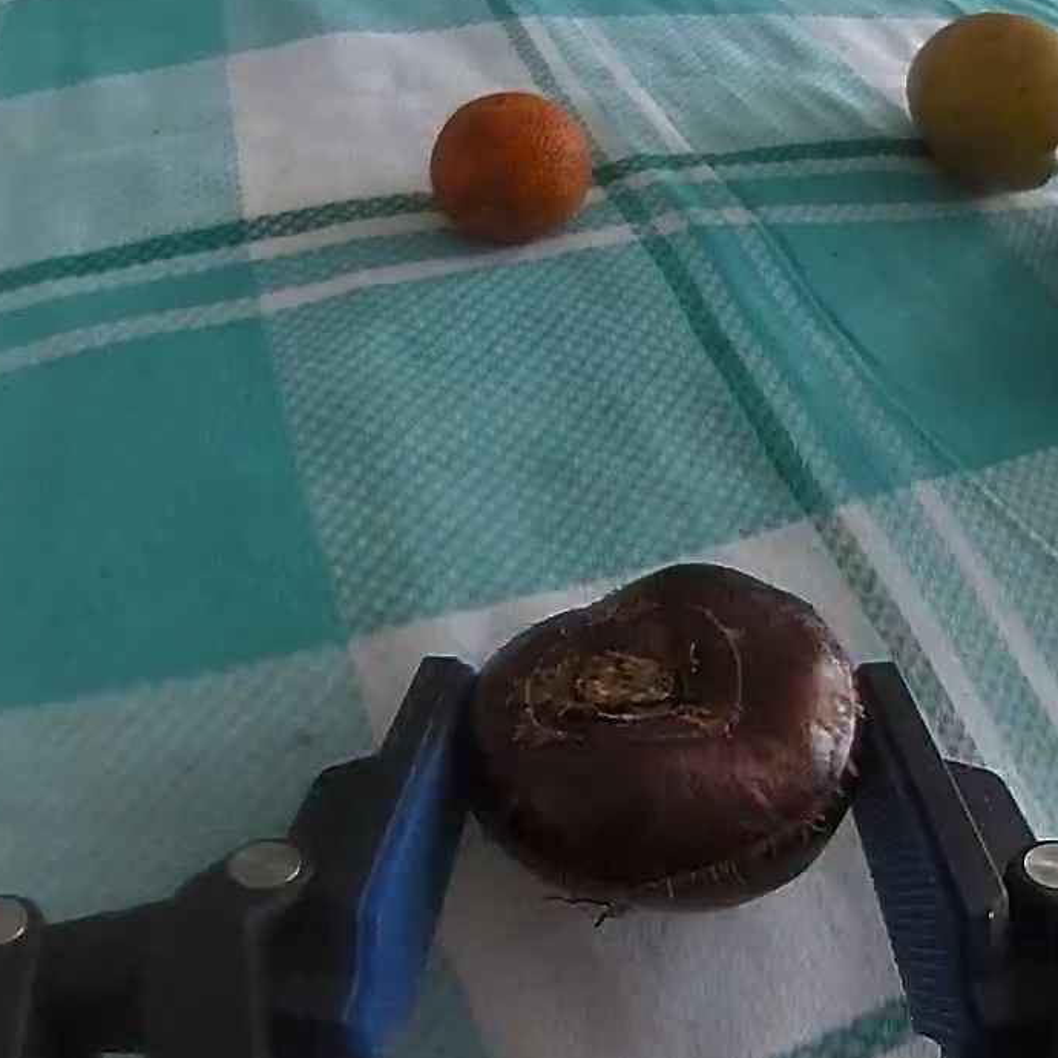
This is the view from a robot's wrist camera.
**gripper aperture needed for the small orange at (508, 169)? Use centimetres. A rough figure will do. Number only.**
3

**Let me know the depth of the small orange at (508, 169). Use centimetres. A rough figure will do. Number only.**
18

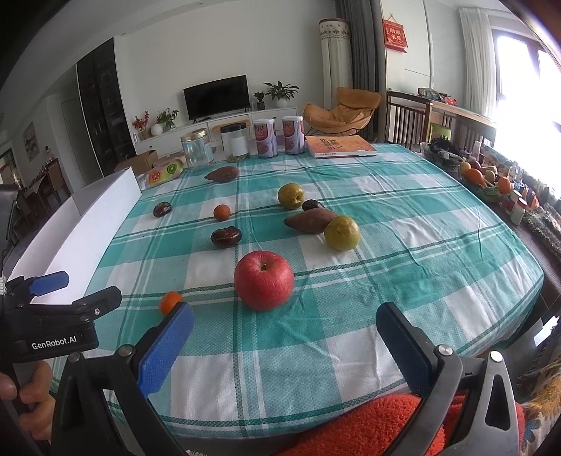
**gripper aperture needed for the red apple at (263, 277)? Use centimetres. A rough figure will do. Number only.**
6

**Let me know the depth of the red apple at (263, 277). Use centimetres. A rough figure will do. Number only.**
22

